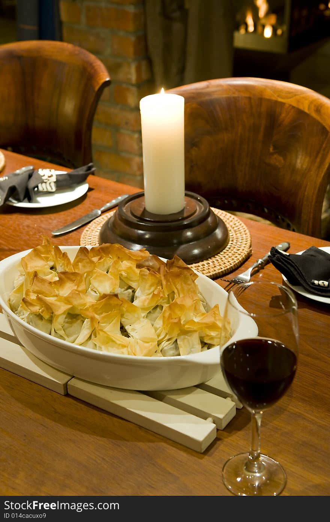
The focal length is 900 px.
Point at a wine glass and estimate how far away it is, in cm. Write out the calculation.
Position in the image: (259, 375)
Endpoints: (253, 494), (264, 282)
Apparent size = sqrt((264 - 253)^2 + (494 - 282)^2) = 212 px
True size ≈ 23.7 cm
Distance from the camera = focal length * true size / apparent size = 900 * 23.7 / 212 = 100.6 cm
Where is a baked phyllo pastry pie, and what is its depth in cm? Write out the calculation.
Position in the image: (115, 302)
Endpoints: (15, 279), (228, 325)
Apparent size = sqrt((228 - 15)^2 + (325 - 279)^2) = 218 px
True size ≈ 28.2 cm
Distance from the camera = focal length * true size / apparent size = 900 * 28.2 / 218 = 116.4 cm
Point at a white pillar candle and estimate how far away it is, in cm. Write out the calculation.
Position in the image: (163, 152)
Endpoints: (162, 89), (165, 213)
Apparent size = sqrt((165 - 162)^2 + (213 - 89)^2) = 124 px
True size ≈ 19.4 cm
Distance from the camera = focal length * true size / apparent size = 900 * 19.4 / 124 = 140.8 cm
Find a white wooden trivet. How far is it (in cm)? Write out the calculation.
Position in the image: (147, 413)
Endpoints: (69, 383), (214, 438)
Apparent size = sqrt((214 - 69)^2 + (438 - 383)^2) = 155 px
True size ≈ 19.1 cm
Distance from the camera = focal length * true size / apparent size = 900 * 19.1 / 155 = 110.9 cm
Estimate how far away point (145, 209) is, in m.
1.466
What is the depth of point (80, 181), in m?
1.736
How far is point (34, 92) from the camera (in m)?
2.280
